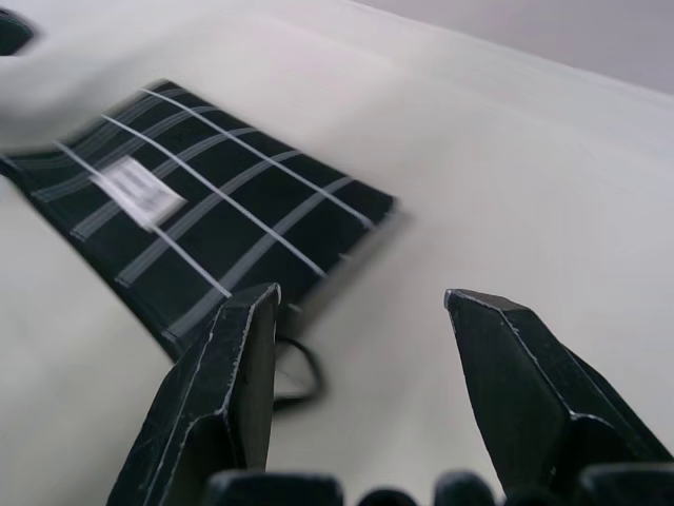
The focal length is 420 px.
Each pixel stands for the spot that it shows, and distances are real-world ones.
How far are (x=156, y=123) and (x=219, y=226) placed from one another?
0.382 feet

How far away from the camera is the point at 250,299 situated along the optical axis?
3.12 inches

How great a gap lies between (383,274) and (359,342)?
1.43 inches

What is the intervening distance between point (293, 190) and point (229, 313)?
0.171 meters

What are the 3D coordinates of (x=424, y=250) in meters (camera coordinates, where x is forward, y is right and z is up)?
(0.210, 0.046, 0.001)

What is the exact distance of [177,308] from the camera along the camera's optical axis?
0.204 meters

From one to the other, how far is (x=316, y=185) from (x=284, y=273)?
0.061 m

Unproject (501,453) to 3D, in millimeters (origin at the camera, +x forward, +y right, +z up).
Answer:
(74, 30, -36)

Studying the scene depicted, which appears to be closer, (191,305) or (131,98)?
(191,305)

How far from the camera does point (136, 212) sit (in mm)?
244

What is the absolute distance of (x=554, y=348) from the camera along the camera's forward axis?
6.8 cm

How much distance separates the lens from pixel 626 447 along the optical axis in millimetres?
56

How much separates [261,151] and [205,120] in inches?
2.26

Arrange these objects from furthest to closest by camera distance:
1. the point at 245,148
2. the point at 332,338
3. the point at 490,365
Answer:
the point at 245,148 > the point at 332,338 > the point at 490,365

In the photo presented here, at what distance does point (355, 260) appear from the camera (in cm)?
21.1

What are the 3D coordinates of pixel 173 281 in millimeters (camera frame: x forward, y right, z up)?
(213, -82, -15)

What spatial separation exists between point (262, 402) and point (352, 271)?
0.138m

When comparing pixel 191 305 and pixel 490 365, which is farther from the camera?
pixel 191 305

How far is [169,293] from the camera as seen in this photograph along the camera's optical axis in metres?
0.210

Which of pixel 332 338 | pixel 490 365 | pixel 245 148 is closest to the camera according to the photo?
pixel 490 365

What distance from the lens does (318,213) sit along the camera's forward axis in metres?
0.226

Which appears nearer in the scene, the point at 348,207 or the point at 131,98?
the point at 348,207

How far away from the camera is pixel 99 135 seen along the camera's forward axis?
29.3 centimetres
